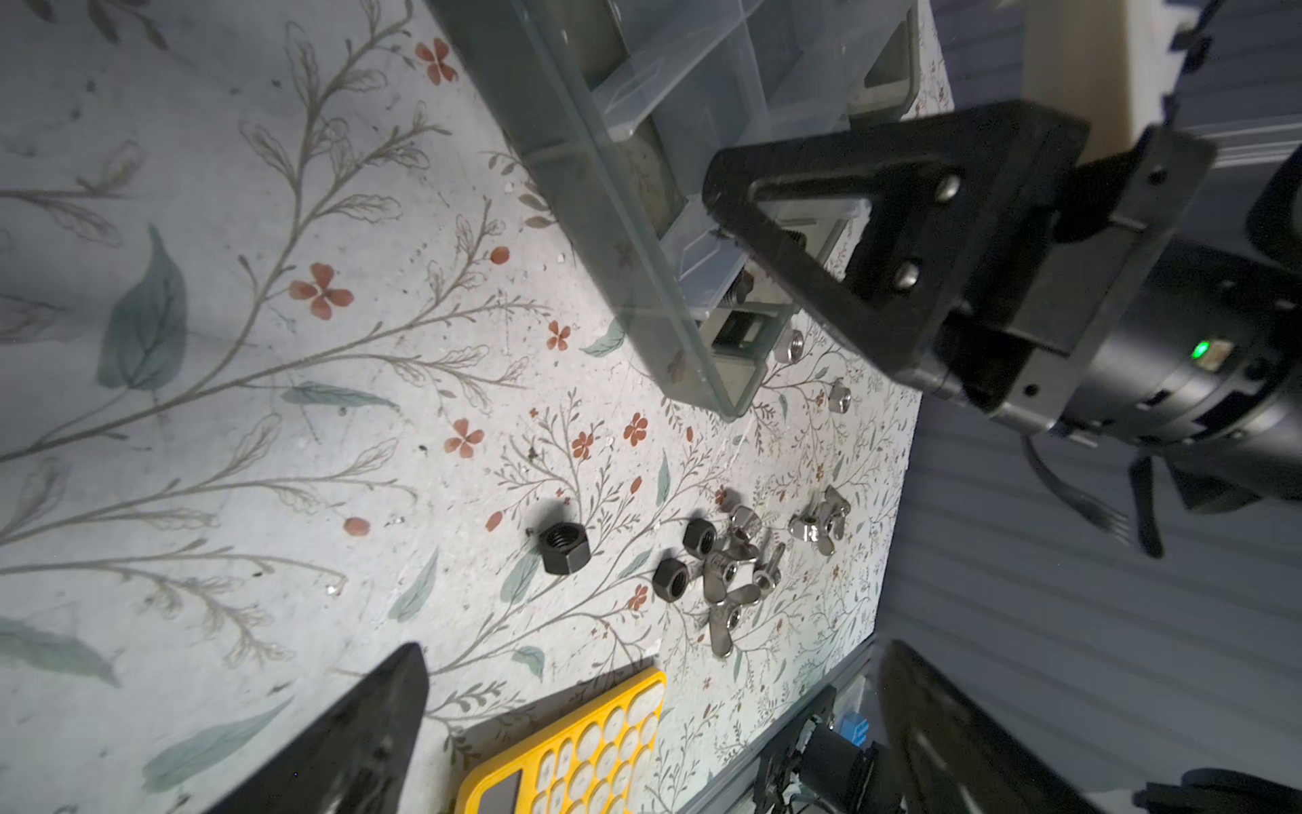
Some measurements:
breadth of the black hex nut at [563, 547]: 2.1 cm
the black hex nut at [563, 547] depth (from camera): 19.5 cm
